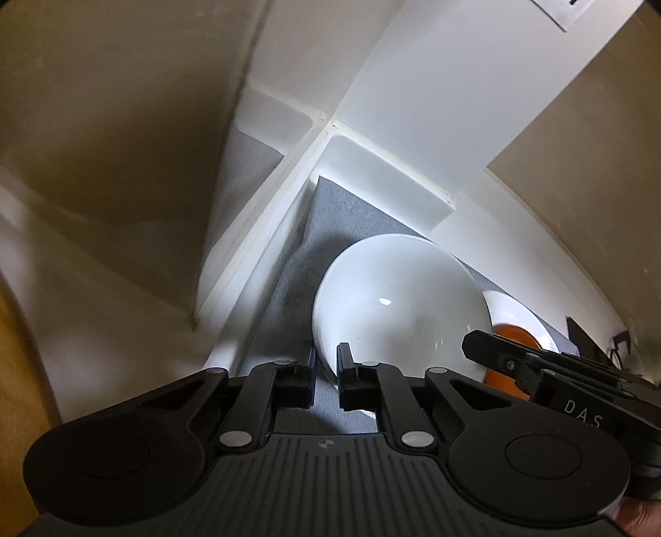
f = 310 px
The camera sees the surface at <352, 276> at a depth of 17.6 centimetres.
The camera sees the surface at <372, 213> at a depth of 28.2 centimetres.
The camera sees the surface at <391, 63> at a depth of 20.5 centimetres.
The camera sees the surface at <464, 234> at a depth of 37.2 centimetres.
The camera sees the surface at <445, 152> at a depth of 25.8 centimetres.
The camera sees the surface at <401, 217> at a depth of 30.9 centimetres.
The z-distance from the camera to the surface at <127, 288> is 12.6 centimetres.
